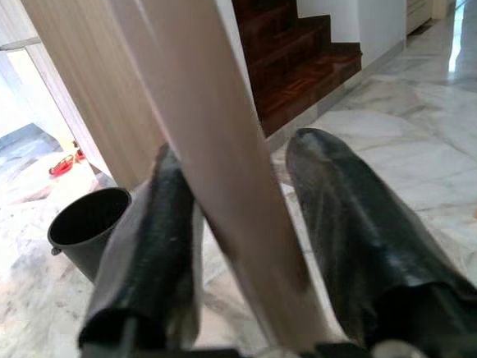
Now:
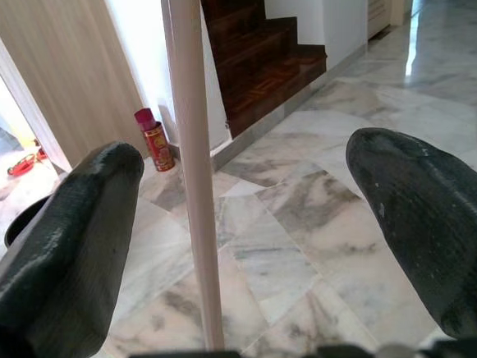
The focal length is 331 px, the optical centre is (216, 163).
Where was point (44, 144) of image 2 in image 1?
[83, 146]
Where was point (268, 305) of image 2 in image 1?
hidden
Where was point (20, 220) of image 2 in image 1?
[61, 217]
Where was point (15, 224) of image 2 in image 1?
[57, 221]
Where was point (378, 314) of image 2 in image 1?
hidden
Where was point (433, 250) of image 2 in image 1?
on the gripper
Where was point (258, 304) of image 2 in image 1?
hidden
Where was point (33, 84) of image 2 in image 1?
[73, 88]
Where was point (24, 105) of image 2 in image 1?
[64, 108]
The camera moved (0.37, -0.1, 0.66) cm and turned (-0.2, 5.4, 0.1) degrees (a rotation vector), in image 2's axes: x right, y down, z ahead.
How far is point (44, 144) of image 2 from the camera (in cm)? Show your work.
In image 1: (83, 146)
Lens distortion: small
Corrected for the turn = (83, 146) rotated by (0.2, -5.4, -0.1) degrees = (45, 144)
Disparity in x = 45 - 44 = 1 px, too small to triangulate
Depth ~ 172.2 cm
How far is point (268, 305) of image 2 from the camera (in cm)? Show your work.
In image 1: hidden, so can't triangulate
Depth ~ 93.5 cm
